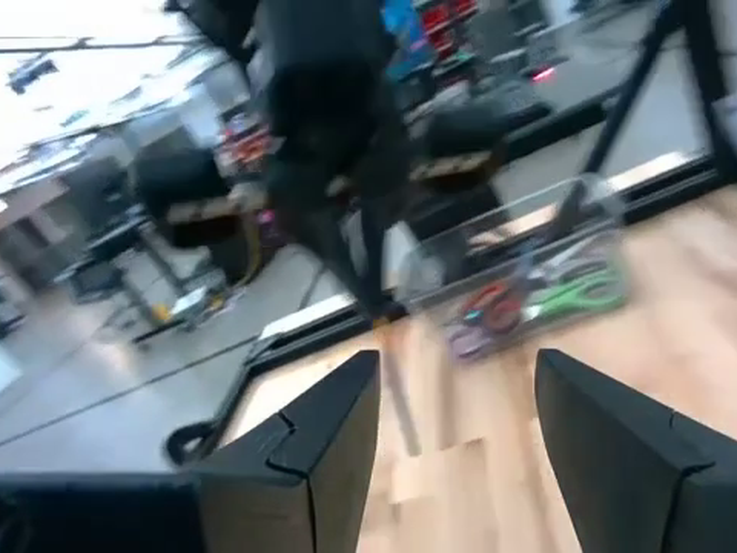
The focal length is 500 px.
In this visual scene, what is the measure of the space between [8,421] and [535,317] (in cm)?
549.6

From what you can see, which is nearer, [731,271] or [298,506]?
[298,506]

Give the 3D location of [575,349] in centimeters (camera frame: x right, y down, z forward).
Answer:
(20.3, 7.2, 47.2)

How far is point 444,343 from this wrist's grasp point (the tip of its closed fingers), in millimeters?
433

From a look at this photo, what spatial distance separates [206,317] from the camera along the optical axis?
180.73 inches

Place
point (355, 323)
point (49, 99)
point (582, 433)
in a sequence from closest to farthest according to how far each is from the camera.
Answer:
point (582, 433) → point (355, 323) → point (49, 99)

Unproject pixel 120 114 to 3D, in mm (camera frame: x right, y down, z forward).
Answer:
(-2514, -1652, 5304)

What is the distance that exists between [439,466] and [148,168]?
0.337 meters

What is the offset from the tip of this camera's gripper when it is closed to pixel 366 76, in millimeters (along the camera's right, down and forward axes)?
(-21, -111, 119)

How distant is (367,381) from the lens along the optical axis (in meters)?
0.088

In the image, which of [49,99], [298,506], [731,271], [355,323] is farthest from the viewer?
[49,99]

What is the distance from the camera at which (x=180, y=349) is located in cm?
417.1

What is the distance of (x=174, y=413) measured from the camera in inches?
124.61

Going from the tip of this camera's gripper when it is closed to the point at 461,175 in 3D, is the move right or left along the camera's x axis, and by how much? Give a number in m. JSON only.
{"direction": "right", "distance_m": 0.034}

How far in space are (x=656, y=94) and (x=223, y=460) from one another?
721mm

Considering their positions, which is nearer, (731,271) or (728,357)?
(728,357)

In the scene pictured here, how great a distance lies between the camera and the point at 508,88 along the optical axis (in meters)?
1.364

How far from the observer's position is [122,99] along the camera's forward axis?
527.3 centimetres

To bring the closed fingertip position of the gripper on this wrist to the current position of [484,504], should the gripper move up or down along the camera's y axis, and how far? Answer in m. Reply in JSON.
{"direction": "down", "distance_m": 0.157}

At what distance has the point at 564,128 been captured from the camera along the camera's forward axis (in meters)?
1.018

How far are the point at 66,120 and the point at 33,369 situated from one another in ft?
8.496

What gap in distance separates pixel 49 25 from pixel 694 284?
6.050 meters

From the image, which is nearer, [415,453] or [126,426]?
[415,453]

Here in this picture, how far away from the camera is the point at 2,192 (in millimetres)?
5321

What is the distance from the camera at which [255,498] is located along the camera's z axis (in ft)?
0.140

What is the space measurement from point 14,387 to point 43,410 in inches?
46.86

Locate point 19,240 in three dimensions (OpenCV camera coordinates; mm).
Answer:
(-3604, -373, 5466)
